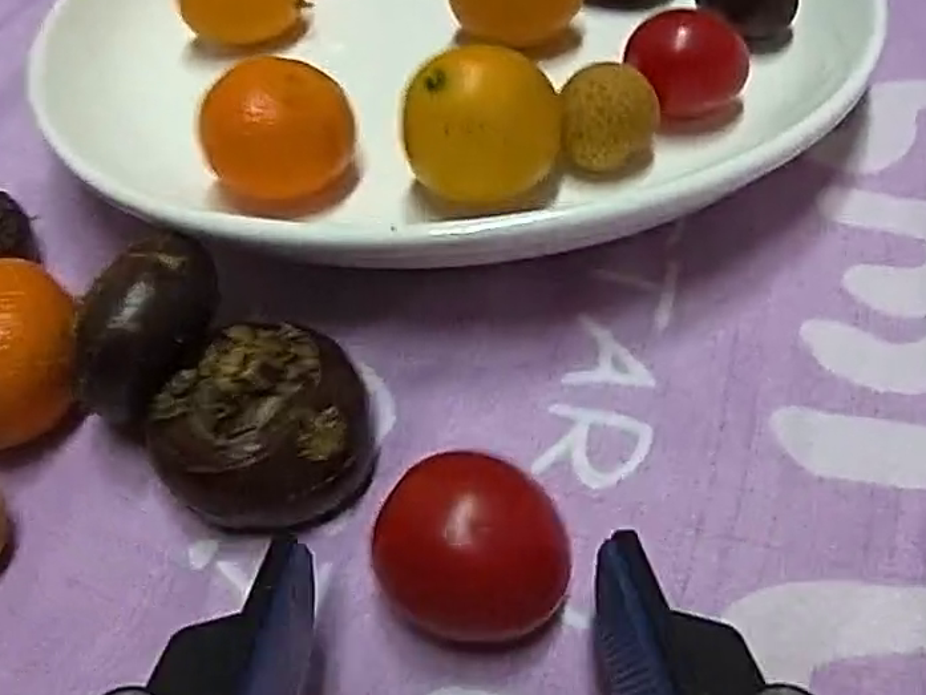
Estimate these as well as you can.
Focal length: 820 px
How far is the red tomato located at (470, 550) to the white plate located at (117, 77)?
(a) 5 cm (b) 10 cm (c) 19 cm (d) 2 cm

(c) 19 cm

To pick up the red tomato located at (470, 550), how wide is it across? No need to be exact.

3 cm

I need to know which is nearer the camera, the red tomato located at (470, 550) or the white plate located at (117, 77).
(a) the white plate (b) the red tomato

(b) the red tomato

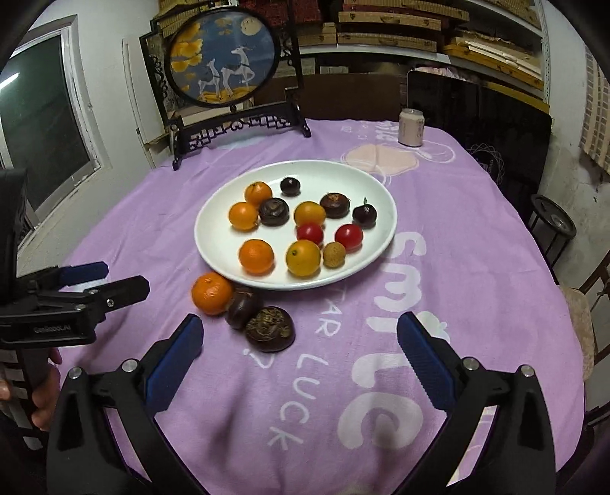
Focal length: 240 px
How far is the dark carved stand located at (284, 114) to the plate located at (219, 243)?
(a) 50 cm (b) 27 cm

(a) 50 cm

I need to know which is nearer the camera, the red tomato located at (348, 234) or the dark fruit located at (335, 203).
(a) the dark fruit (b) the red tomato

(b) the red tomato

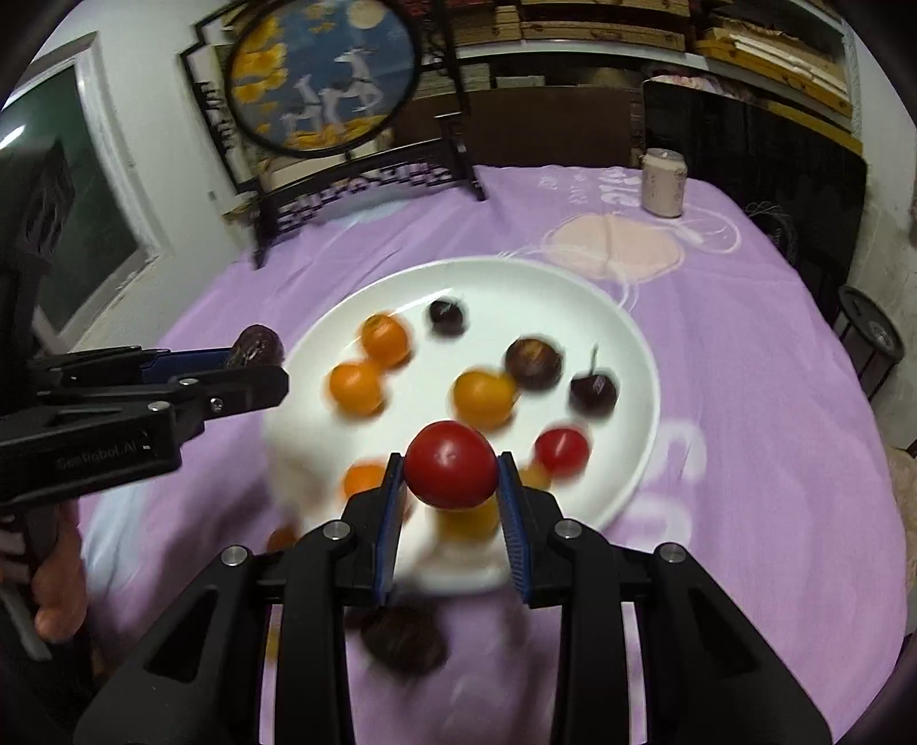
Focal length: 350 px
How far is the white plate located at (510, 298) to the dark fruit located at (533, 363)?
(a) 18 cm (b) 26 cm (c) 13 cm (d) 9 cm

(d) 9 cm

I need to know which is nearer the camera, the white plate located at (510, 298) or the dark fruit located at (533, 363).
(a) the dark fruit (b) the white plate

(a) the dark fruit

